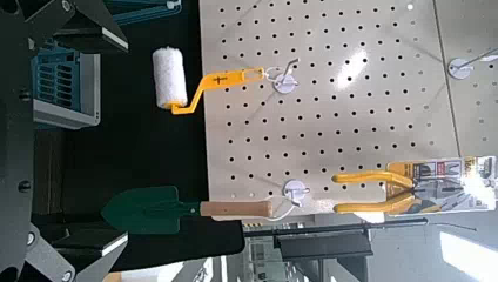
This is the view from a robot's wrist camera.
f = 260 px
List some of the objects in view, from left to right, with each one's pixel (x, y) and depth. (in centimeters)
- blue plastic basket: [55, 68], 31.3 cm
- yellow paint roller: [168, 65], 35.6 cm
- metal pegboard hook: [284, 82], 41.4 cm
- metal pegboard hook: [294, 190], 39.6 cm
- white pegboard: [371, 93], 41.0 cm
- yellow handled pliers: [405, 199], 31.0 cm
- metal pegboard hook: [459, 68], 40.4 cm
- white pegboard: [468, 27], 41.4 cm

